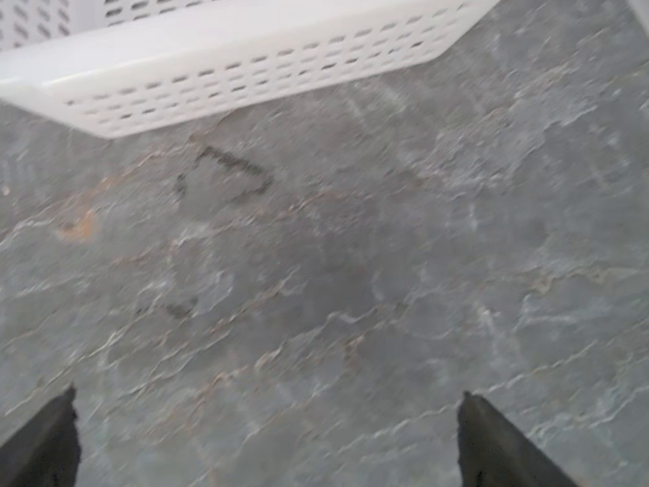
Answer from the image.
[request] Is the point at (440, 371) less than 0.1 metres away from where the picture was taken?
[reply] No.
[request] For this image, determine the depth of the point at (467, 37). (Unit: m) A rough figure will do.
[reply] 0.24 metres.
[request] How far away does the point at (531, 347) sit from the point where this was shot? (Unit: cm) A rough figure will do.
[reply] 20 centimetres.
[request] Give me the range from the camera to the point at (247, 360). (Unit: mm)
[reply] Maybe 194 millimetres.
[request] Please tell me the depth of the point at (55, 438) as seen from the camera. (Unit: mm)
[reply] Looks like 88 millimetres.
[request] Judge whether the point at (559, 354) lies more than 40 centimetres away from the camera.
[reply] No.
